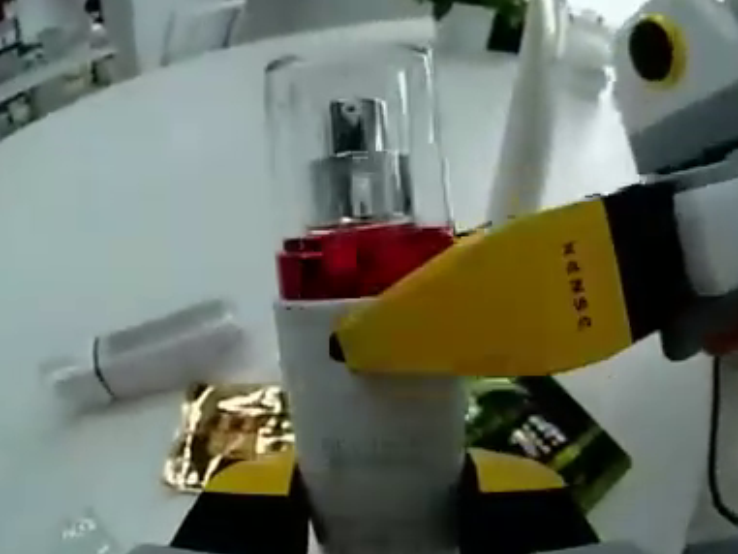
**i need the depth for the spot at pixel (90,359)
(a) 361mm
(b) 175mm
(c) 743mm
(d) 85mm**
(b)

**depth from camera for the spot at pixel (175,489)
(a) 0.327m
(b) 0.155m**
(b)

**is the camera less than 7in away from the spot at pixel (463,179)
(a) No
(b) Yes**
(a)

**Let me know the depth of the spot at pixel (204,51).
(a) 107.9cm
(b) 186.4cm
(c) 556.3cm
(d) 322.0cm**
(a)

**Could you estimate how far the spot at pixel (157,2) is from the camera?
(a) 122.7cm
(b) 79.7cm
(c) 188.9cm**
(c)

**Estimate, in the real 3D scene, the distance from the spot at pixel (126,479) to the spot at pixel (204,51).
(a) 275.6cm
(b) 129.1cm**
(b)

